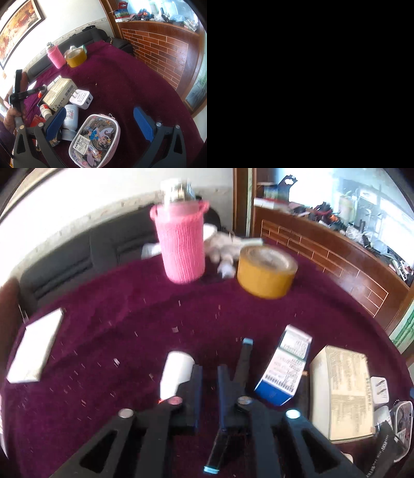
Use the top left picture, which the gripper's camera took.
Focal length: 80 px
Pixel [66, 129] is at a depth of 5.0 in.
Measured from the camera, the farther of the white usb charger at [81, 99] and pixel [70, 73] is pixel [70, 73].
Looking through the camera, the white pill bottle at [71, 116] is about 5.6 in away.
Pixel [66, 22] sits 42.0 in from the camera.
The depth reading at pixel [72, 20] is 42.7 in.
